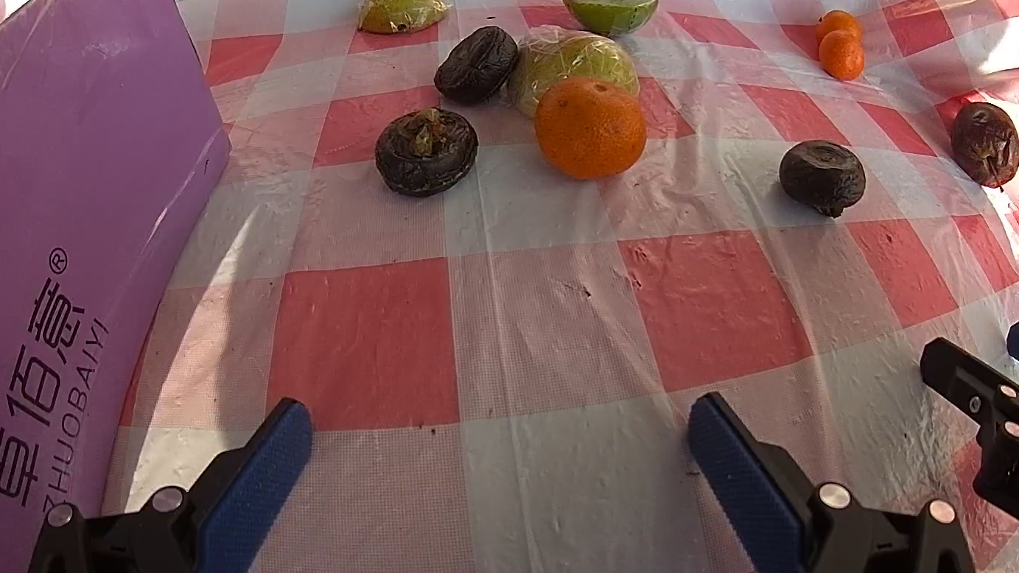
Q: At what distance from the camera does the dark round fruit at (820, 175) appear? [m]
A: Somewhere near 0.144m.
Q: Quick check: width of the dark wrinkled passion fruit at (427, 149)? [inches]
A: Around 1.5in, I'd say.
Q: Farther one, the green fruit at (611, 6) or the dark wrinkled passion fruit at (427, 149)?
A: That would be the green fruit.
